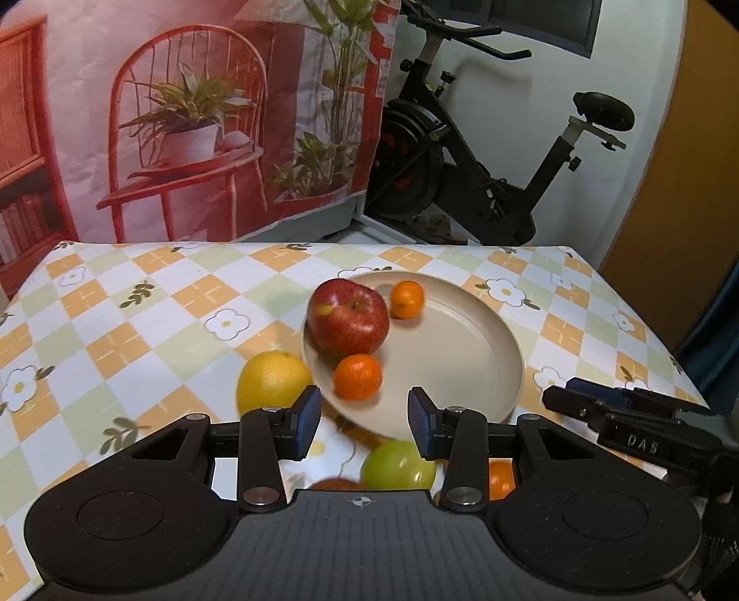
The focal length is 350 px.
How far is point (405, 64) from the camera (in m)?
1.028
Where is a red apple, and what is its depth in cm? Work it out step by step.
Pixel: (347, 315)
Endpoints: (307, 318), (389, 318)
Span in the image = 389 - 307 = 82 px
Real span ≈ 6.4 cm
Depth = focal length · real span / span in the image = 350 · 6.4 / 82 = 27.3 cm
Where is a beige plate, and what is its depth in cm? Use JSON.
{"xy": [457, 351], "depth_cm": 31.6}
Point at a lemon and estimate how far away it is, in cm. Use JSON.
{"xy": [273, 378], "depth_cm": 21.0}
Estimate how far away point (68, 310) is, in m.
0.285
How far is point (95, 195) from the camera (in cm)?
52.6
